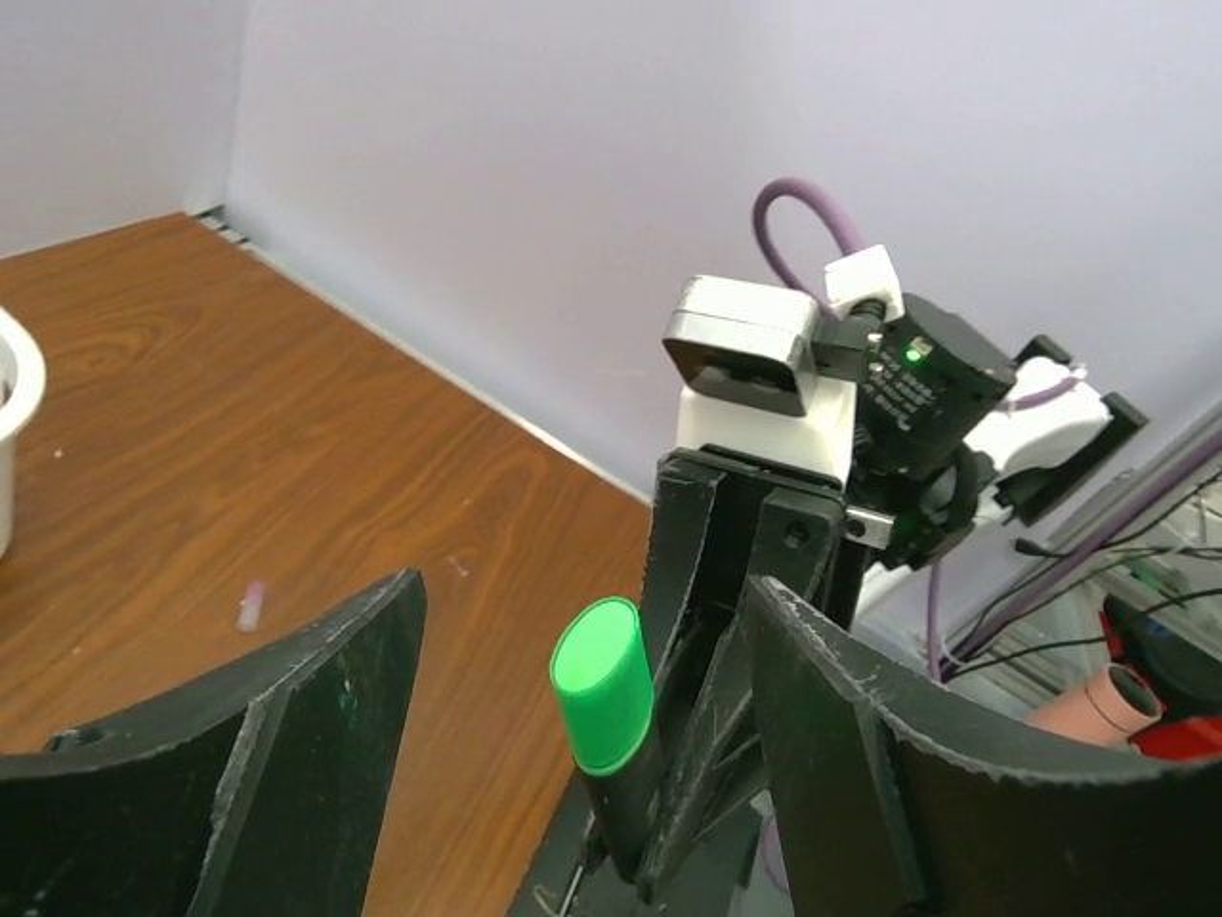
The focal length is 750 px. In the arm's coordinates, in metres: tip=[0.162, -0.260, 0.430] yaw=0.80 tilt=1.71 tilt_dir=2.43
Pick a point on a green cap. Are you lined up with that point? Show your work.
Green cap: at (604, 688)
Spot straight below the gripper: (552, 636)
Gap right in the image ~ 0.012 m
Gap up in the image ~ -0.009 m
Image right, in the arm's axes = (cos(yaw), sin(yaw)) = (cos(0.80), sin(0.80)) = (0.697, 0.717)
Image up, in the arm's axes = (-sin(yaw), cos(yaw)) = (-0.717, 0.697)
Move = gap right * image right + gap up * image up = 0.012 * (0.697, 0.717) + (-0.009) * (-0.717, 0.697) = (0.015, 0.002) m
Goal = tip + move = (0.162, -0.260) + (0.015, 0.002) = (0.177, -0.258) m
Distance to move = sqrt(0.015**2 + 0.002**2) = 0.015 m
Lined up (within 0.02 m)? 0.015 < 0.02, so yes
